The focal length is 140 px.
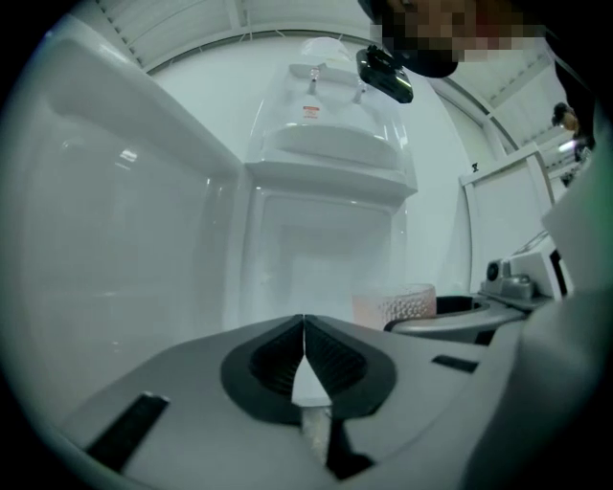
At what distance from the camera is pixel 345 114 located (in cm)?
24.4

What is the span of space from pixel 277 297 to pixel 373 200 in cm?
32.3

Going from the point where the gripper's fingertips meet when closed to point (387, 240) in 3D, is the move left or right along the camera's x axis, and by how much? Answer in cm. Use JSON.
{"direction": "right", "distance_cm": 14.1}

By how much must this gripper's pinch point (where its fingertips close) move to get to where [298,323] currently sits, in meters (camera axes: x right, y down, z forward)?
(-0.014, 0.004, -0.012)

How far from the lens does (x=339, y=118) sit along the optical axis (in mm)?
241

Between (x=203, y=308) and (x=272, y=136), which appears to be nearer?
(x=203, y=308)

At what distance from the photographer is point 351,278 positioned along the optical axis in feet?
1.262

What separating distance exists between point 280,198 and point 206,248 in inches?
5.53

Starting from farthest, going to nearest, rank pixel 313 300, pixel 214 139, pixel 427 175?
pixel 427 175 > pixel 313 300 > pixel 214 139

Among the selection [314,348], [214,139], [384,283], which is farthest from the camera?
[384,283]

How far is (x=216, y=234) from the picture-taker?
17.4 centimetres

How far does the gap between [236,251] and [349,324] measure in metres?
0.176

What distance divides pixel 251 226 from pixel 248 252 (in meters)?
0.041

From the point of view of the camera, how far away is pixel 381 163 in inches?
7.68

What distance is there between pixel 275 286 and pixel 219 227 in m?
0.238

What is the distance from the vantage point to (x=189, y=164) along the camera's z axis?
0.126 metres

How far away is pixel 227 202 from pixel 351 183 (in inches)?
7.60

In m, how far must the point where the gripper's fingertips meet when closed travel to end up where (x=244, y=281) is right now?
0.150

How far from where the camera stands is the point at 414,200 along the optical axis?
0.535 meters

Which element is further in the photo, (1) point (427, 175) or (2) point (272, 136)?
(1) point (427, 175)

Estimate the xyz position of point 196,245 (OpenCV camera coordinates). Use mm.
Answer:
(-135, -1, 153)

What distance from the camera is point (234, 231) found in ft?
0.629

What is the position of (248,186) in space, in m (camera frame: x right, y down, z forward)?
(-0.090, -0.093, 0.206)

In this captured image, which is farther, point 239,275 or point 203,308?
point 239,275

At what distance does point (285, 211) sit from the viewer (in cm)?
34.4

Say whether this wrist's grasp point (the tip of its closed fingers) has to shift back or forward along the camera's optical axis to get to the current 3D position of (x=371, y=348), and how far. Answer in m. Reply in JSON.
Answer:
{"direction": "back", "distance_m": 0.054}

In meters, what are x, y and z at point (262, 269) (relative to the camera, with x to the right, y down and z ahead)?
(-0.075, 0.041, 0.242)
